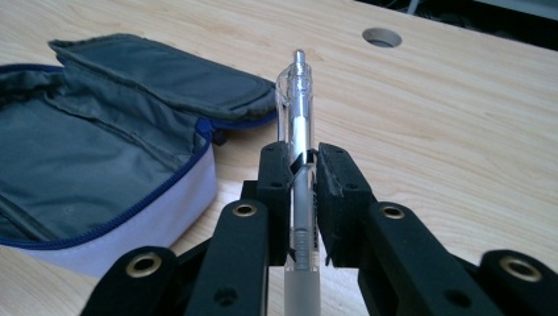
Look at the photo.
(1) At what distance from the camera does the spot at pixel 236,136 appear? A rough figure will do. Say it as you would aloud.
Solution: twenty-five centimetres
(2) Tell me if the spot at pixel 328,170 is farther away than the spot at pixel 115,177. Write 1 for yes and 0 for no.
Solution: 0
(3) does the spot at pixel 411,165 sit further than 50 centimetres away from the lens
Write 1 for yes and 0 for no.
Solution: 0
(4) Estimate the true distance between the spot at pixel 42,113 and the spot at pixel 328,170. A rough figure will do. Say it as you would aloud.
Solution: twenty-seven centimetres
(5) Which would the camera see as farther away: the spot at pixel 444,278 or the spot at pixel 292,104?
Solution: the spot at pixel 292,104
